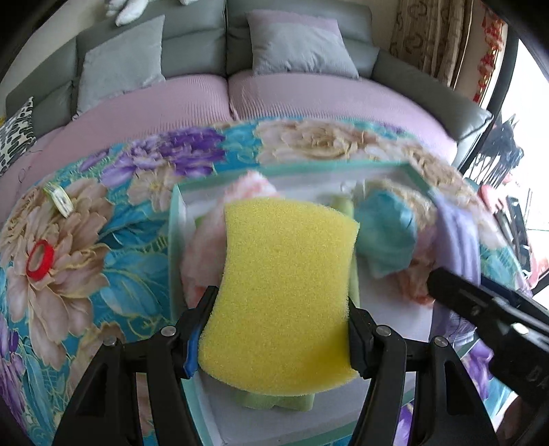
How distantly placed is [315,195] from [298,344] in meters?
0.17

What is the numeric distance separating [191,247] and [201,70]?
0.86 meters

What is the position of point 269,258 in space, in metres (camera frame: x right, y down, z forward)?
(-0.002, 0.010, 0.094)

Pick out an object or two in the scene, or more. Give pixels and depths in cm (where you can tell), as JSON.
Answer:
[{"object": "yellow sponge", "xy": [284, 292], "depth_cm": 8.7}, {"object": "teal cloth", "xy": [387, 233], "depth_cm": 13.6}, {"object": "red ring", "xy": [40, 259]}, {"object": "shallow tray", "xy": [175, 240], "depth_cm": 15.8}, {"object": "pink fluffy cloth", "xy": [206, 254], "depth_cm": 13.1}]

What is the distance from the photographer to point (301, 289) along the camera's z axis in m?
0.09

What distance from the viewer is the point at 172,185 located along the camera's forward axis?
22.2 centimetres

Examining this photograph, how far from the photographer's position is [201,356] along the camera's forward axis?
7.3 centimetres

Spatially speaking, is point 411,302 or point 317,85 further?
point 317,85

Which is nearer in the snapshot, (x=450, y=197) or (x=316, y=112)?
(x=450, y=197)

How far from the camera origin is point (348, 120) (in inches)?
14.05

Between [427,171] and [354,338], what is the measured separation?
13.19 inches

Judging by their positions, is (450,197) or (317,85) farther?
(317,85)

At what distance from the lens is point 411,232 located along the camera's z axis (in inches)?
4.90

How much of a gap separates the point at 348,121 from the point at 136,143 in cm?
39.7

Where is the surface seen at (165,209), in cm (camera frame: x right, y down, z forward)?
(-11.4, -2.8, 20.3)

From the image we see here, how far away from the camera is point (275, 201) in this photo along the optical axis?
109mm

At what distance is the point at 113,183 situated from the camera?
0.22 m

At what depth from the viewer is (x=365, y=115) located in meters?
0.40
